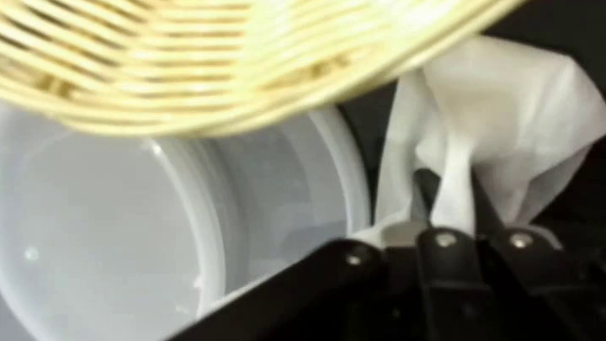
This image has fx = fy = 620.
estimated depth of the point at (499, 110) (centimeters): 14.0
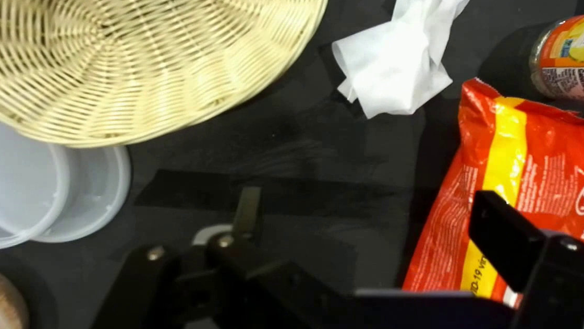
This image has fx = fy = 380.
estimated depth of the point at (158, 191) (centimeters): 30.8
